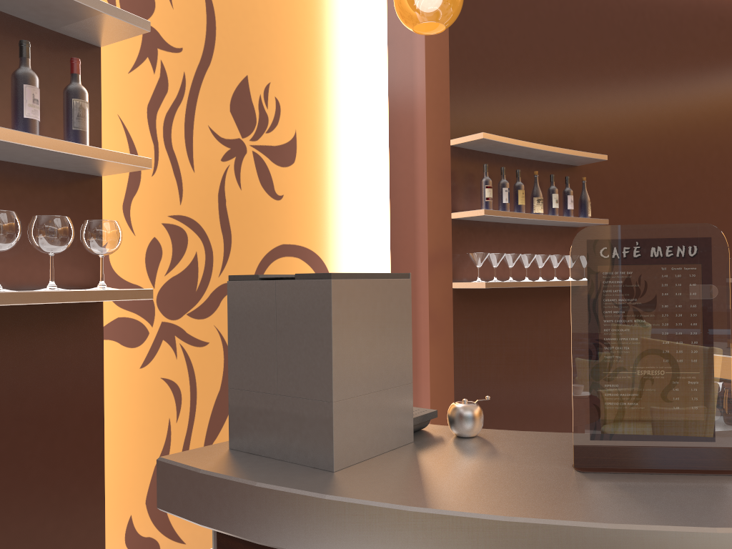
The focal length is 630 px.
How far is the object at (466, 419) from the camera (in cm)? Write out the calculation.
Edge pixels: (488, 395), (456, 435)
True size ≈ 10.8 cm
Size in the image = √((488 − 456)² + (435 − 395)²) = 51 px
Distance = focal length × true size / size in the image = 630 × 10.8 / 51 = 133.4 cm
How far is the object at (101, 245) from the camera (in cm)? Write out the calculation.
Edge pixels: (101, 219), (101, 289)
True size ≈ 22.4 cm
Size in the image = 289 − 219 = 70 px
Distance = focal length × true size / size in the image = 630 × 22.4 / 70 = 201.6 cm
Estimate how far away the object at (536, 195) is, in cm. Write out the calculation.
Edge pixels: (537, 171), (536, 213)
True size ≈ 28.1 cm
Size in the image = √((537 − 536)² + (213 − 171)²) = 42 px
Distance = focal length × true size / size in the image = 630 × 28.1 / 42 = 421.5 cm
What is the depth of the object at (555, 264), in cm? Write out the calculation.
Edge pixels: (556, 254), (556, 281)
True size ≈ 17.9 cm
Size in the image = 281 − 254 = 27 px
Distance = focal length × true size / size in the image = 630 × 17.9 / 27 = 417.7 cm
